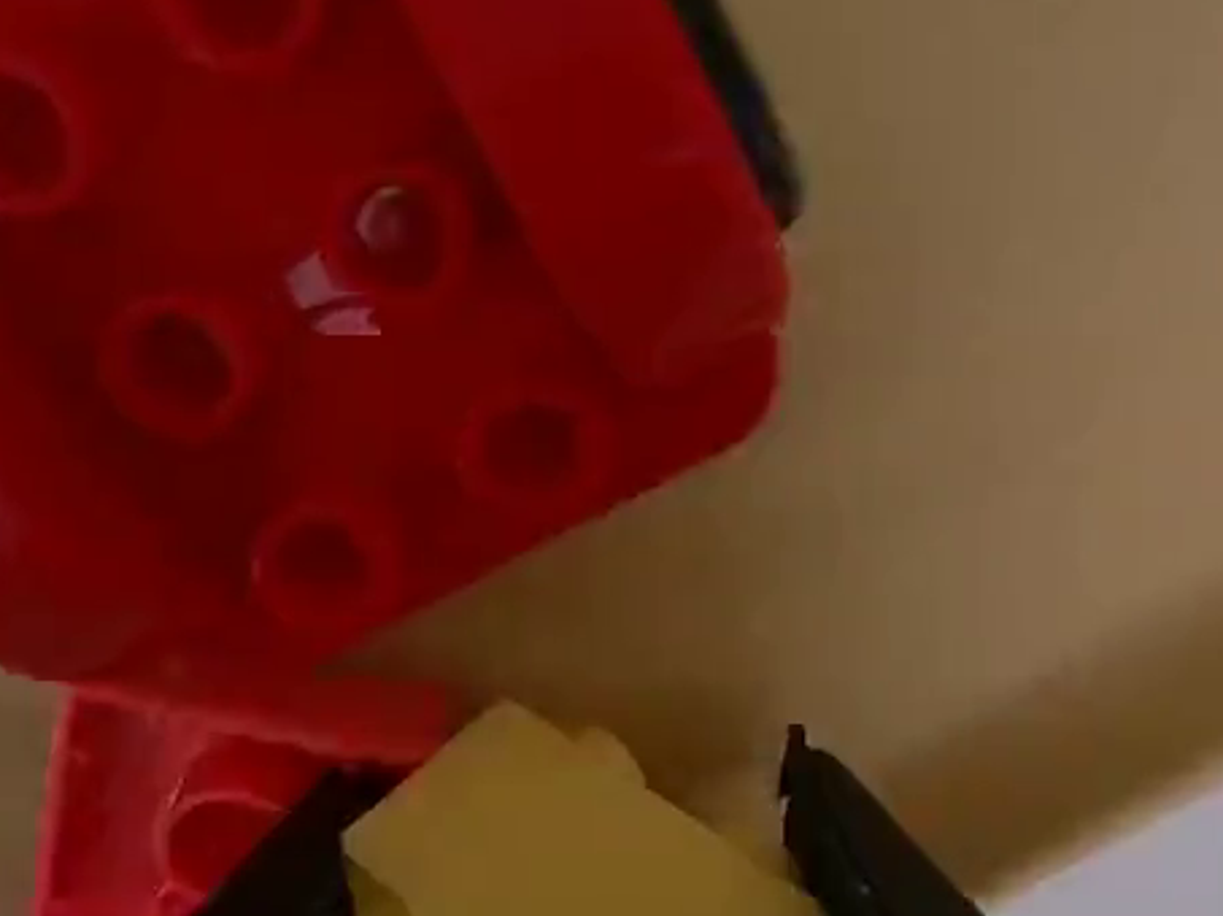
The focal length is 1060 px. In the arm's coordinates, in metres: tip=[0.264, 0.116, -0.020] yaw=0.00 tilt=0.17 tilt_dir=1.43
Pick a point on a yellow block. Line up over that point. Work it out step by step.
Yellow block: pixel (595, 893)
Going straight down, the gripper lands at: (582, 814)
Gap right in the image ~ 0.001 m
Gap up in the image ~ 0.008 m (as if seen from straight overhead; perspective puts the point's pixel below the landing spot)
Image right, in the arm's axes = (cos(yaw), sin(yaw)) = (cos(0.00), sin(0.00)) = (1.000, 0.000)
Image up, in the arm's axes = (-sin(yaw), cos(yaw)) = (0.000, 1.000)
Move = gap right * image right + gap up * image up = 0.001 * (1.000, 0.000) + 0.008 * (0.000, 1.000) = (0.001, 0.008) m
New position = tip + move = (0.264, 0.116) + (0.001, 0.008) = (0.265, 0.124) m
Distance to move = sqrt(0.001**2 + 0.008**2) = 0.008 m
Lined up already (within 0.02 m)? 0.008 < 0.02, so yes
